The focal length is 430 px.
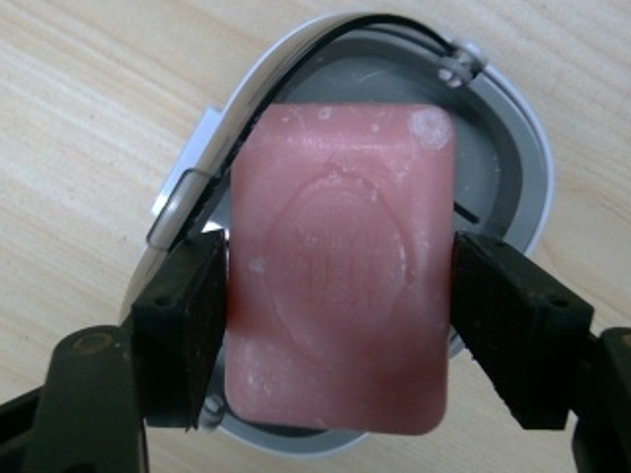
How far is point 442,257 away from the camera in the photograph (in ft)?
0.306

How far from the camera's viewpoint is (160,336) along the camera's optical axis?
2.73 inches

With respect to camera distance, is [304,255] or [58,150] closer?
[304,255]

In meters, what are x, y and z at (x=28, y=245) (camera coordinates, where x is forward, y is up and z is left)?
(0.169, -0.004, 0.117)

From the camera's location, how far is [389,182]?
0.293 feet

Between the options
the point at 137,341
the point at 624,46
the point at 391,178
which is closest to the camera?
the point at 137,341

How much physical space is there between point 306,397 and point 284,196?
0.044 m

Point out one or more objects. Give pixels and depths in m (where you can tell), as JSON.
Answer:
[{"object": "pink soap bar", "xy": [342, 267], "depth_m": 0.091}, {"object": "grey oval soap dish", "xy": [515, 168]}]

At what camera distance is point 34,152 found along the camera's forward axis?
15.9cm

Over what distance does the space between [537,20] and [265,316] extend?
0.132 m

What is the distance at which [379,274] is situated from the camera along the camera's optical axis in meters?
0.091

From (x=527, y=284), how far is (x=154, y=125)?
5.28 inches

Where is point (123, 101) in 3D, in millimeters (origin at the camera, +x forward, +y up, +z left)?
(153, 49, 70)

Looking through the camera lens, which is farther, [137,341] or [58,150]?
[58,150]

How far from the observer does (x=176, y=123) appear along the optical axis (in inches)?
6.10

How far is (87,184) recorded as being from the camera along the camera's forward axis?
162 mm

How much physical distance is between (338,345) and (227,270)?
30 mm

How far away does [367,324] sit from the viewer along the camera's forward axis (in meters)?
0.091
